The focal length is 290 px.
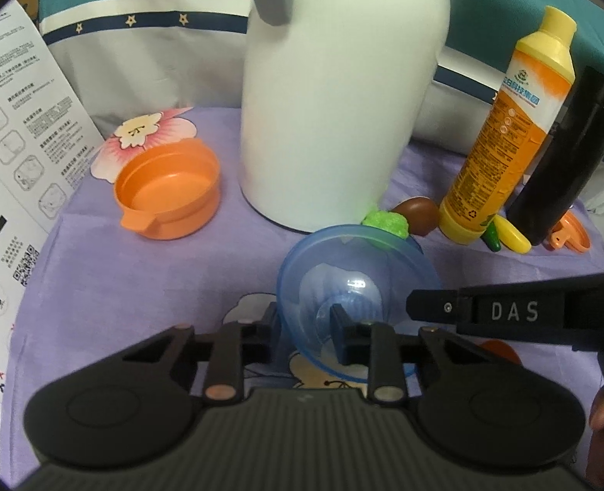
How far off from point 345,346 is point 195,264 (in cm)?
14.3

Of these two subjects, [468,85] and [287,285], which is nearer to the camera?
[287,285]

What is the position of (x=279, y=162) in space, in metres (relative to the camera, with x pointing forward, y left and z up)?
(0.197, 0.016, 0.059)

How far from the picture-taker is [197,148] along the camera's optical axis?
0.778ft

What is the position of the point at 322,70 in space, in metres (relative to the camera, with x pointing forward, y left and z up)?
(0.139, -0.011, 0.097)

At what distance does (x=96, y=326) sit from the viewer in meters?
0.159

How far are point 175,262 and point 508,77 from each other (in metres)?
0.294

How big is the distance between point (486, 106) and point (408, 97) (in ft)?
0.589

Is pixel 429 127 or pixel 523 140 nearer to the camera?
pixel 523 140

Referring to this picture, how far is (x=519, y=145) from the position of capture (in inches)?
6.39

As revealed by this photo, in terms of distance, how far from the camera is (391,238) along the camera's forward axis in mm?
167

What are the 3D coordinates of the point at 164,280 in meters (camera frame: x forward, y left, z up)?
(0.192, 0.101, -0.026)

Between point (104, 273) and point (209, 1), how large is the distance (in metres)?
0.281

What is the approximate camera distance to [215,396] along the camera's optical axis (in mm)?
59

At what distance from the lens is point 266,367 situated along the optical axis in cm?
16.6

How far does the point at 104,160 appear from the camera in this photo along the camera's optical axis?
248mm

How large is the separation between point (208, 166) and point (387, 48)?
0.170 m

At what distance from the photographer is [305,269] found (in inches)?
6.28

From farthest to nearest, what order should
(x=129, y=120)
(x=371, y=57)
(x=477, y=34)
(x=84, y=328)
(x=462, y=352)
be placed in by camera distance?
(x=129, y=120) → (x=477, y=34) → (x=84, y=328) → (x=371, y=57) → (x=462, y=352)

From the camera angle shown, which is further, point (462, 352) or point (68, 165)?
point (68, 165)

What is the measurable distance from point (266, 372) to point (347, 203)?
13.6 centimetres

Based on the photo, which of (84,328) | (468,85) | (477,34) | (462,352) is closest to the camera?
(462,352)

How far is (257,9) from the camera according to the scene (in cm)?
11.2
